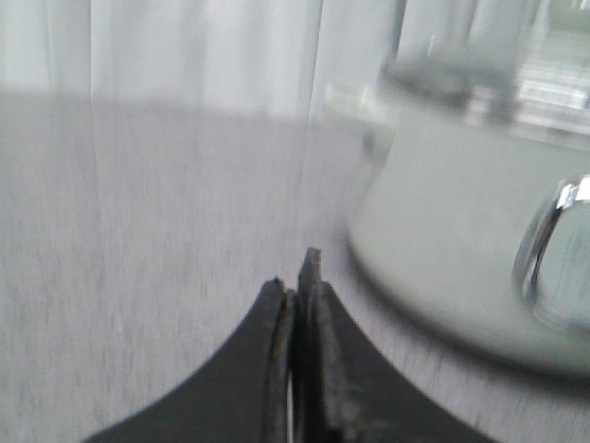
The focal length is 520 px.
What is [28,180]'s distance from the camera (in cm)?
48.5

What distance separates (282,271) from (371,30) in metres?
0.494

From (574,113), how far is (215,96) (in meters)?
0.599

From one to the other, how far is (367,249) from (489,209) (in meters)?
0.093

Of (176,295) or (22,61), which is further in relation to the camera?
(22,61)

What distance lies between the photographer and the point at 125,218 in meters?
0.432

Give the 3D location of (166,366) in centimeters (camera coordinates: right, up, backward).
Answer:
(-6.7, -7.5, -27.7)

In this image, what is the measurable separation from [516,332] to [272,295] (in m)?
0.205

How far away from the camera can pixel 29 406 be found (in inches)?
9.57

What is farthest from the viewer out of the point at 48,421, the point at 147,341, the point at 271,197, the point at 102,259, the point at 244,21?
the point at 244,21

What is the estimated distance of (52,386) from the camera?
10.08 inches

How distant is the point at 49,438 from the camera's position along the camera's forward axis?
229 millimetres

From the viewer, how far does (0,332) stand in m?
0.288

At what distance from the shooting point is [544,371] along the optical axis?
0.292 meters

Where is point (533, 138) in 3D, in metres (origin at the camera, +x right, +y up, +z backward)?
(0.114, 0.040, -0.248)

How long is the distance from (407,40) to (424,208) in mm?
526

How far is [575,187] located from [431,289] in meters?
0.094

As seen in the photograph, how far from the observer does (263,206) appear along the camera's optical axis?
490mm

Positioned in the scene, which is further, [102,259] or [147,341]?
[102,259]

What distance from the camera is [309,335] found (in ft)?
0.361

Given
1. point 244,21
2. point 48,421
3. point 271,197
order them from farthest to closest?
point 244,21
point 271,197
point 48,421

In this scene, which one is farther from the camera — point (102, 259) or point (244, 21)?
point (244, 21)

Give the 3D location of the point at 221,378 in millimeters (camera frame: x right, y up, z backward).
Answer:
(-11, -23, -78)
